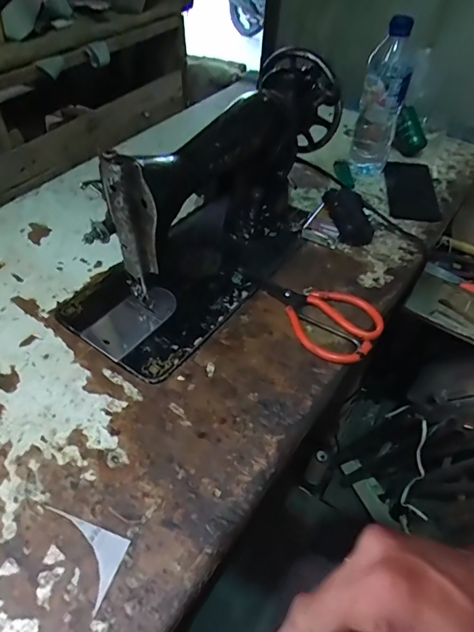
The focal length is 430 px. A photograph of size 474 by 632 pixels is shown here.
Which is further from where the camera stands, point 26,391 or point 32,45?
point 32,45

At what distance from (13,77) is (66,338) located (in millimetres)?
470

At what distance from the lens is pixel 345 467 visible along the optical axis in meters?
1.079

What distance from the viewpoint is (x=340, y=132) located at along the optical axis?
32.52 inches

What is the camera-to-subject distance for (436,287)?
673mm

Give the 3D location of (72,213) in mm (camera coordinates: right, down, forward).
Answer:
(-249, -156, 646)

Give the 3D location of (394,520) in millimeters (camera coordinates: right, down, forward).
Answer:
(366, 475, 991)

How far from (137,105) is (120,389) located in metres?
0.694

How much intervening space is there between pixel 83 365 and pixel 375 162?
609mm

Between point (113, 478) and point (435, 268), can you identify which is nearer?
point (113, 478)

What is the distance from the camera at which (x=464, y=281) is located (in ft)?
2.308

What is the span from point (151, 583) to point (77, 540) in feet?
0.235

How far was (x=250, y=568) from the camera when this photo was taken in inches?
19.15

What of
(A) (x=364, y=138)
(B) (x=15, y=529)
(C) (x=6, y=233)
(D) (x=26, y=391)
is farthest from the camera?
(A) (x=364, y=138)

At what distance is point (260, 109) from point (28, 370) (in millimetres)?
397

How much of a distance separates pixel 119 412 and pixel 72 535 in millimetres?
116

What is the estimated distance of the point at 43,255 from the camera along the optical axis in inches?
23.41

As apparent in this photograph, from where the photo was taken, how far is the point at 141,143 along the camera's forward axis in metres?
0.794

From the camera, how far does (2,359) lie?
0.477 m

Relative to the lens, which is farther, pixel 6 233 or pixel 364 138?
pixel 364 138

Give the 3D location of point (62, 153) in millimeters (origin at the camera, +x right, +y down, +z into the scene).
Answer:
(-335, -312, 818)

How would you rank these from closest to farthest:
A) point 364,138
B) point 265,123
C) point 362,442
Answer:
1. point 265,123
2. point 364,138
3. point 362,442

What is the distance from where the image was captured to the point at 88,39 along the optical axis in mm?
766
